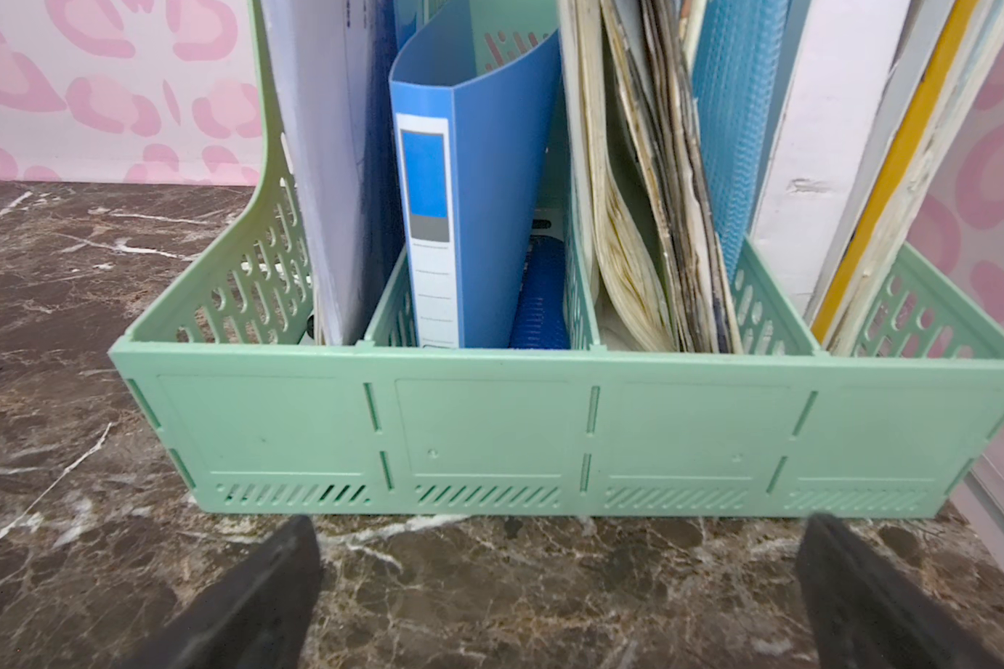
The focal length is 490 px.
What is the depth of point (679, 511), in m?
0.217
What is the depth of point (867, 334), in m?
0.263
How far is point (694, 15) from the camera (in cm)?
13.9
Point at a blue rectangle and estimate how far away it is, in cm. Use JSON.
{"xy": [425, 152], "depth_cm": 14.9}
